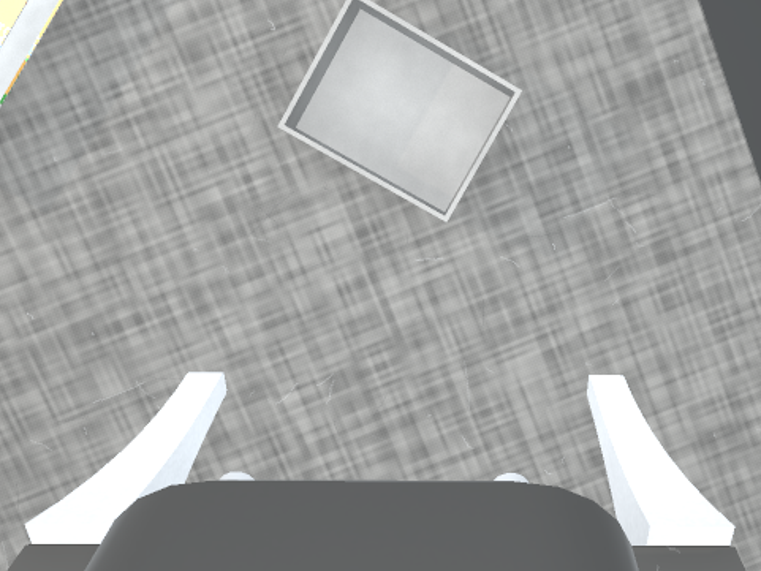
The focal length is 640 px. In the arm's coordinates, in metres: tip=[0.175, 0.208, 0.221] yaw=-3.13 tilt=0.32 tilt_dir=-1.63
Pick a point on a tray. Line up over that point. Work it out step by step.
Tray: pixel (399, 106)
Where the gripper would land: (430, 238)
Offset right in the image ≈ -0.018 m
Offset up in the image ≈ 0.076 m
Image right, in the arm's axes = (cos(yaw), sin(yaw)) = (cos(-3.13), sin(-3.13)) = (-1.000, -0.012)
Image up, in the arm's axes = (-sin(yaw), cos(yaw)) = (0.012, -1.000)
Move = offset right × image right + offset up × image up = -0.018 × (-1.000, -0.012) + 0.076 × (0.012, -1.000) = (0.019, -0.076) m
Target = tip + move = (0.175, 0.208) + (0.019, -0.076) = (0.194, 0.132) m
Distance to move = √(0.019² + (-0.076)²) = 0.078 m
Lined up before the move (within 0.02 m)? 0.078 ≥ 0.02, so no
